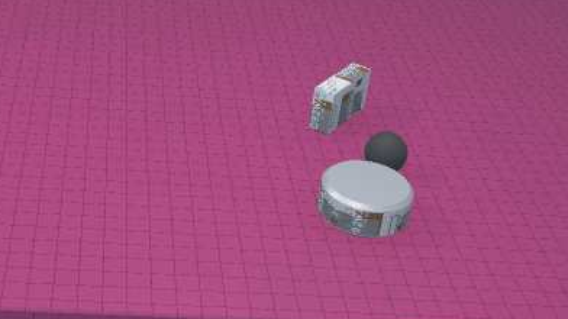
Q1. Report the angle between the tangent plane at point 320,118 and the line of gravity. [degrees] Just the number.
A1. 1

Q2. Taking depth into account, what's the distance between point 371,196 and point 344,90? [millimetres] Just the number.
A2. 186

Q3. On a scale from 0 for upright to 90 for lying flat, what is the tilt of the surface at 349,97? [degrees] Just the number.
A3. 0

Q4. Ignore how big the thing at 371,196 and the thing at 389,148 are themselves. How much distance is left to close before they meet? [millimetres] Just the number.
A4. 23

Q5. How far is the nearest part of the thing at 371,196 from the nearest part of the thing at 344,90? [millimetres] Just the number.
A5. 102

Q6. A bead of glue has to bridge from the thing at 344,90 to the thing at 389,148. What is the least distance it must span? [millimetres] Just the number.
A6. 58

